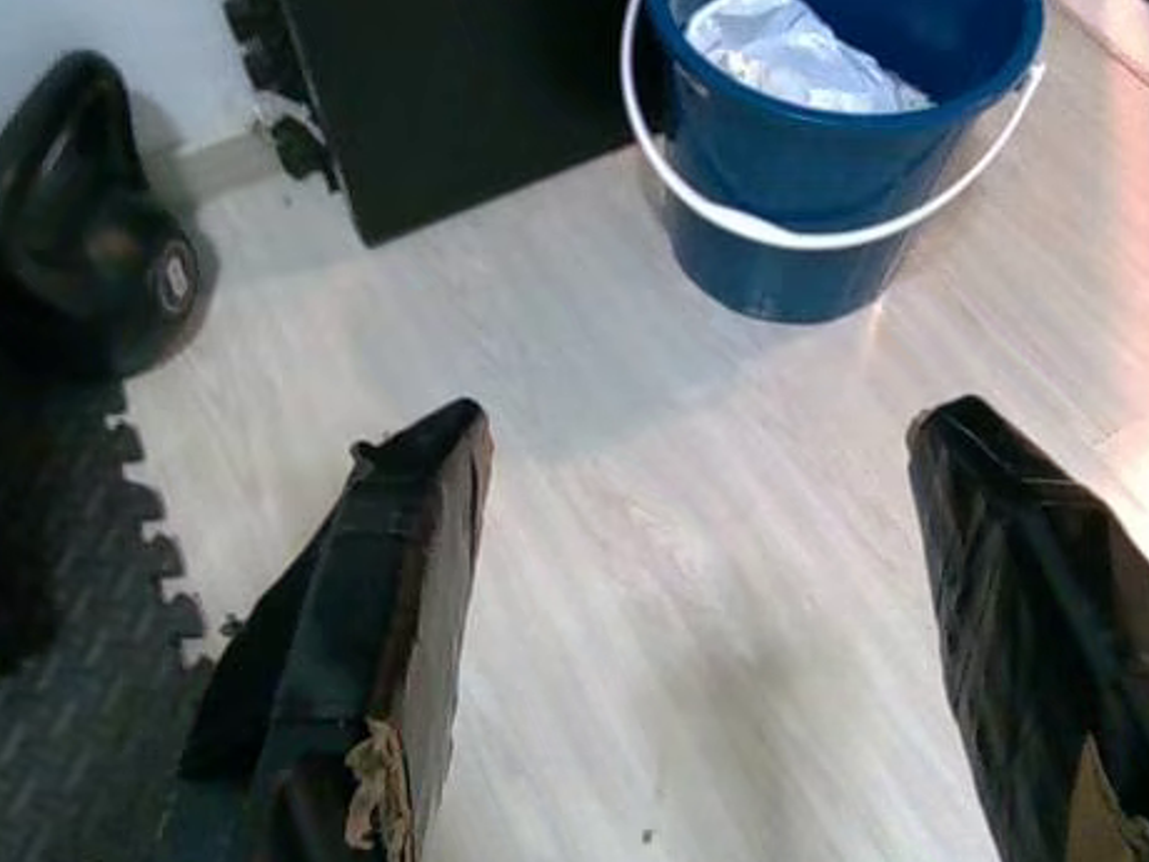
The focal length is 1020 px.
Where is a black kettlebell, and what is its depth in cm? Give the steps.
Pixel: (76, 228)
Endpoints: (15, 114), (126, 371)
Size in the image = √((126 − 15)² + (371 − 114)²) = 280 px
Real size ≈ 22.1 cm
Distance = focal length × real size ÷ size in the image = 1020 × 22.1 ÷ 280 = 80.5 cm
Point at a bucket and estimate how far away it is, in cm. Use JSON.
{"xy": [848, 78], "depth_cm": 85.8}
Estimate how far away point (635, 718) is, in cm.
71.4
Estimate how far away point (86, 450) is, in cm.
81.4
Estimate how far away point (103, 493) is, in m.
0.796
